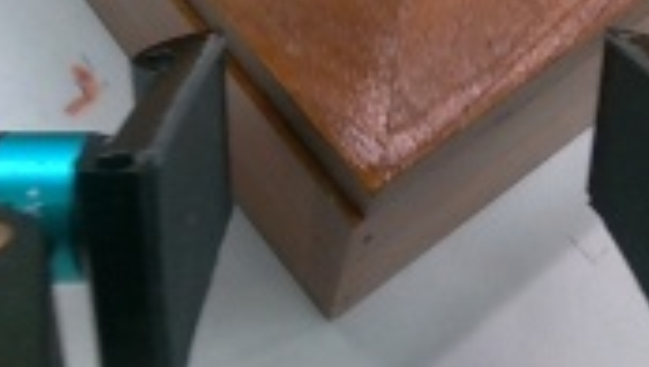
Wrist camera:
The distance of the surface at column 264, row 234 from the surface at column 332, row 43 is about 0.055 meters.
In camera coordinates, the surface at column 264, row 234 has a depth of 0.150 meters.
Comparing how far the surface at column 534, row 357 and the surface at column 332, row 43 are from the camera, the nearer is the surface at column 332, row 43.
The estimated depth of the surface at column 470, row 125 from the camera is 0.102 meters.
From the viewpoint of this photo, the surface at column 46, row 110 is 0.162 meters away.
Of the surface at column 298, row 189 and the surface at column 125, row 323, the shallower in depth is the surface at column 125, row 323.
